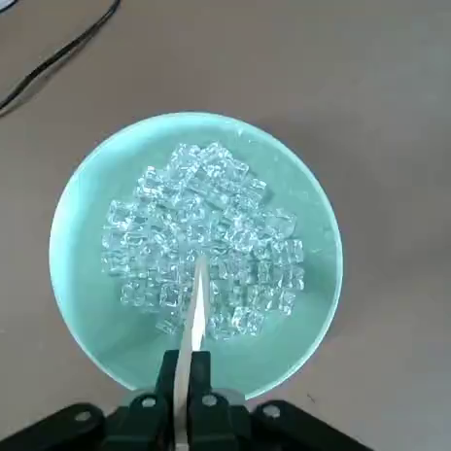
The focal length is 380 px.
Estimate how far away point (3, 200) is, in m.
0.371
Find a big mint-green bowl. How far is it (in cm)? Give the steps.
Position in the image: (93, 322)
Edges: (49, 242), (342, 265)
Span in the image = sqrt((342 - 49)**2 + (265 - 242)**2) = 294 px
True span ~ 19.7 cm
Depth = focal length * true span / span in the image = 380 * 19.7 / 294 = 25.5 cm
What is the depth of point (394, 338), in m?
0.330
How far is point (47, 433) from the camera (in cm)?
9.5
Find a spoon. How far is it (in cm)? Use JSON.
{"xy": [196, 305], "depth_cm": 17.0}
